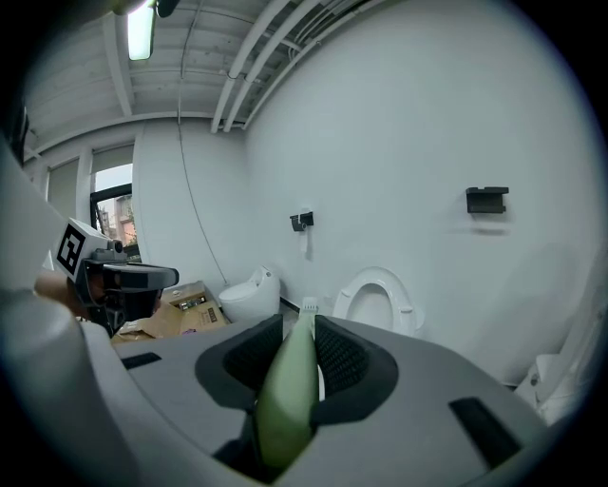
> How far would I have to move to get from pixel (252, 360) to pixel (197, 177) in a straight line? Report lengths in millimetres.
2192
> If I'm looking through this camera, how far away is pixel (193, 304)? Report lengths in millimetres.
1103
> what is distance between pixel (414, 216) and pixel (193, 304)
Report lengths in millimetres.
1782
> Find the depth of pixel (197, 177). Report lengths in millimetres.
1529
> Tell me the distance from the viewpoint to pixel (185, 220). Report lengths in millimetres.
1488
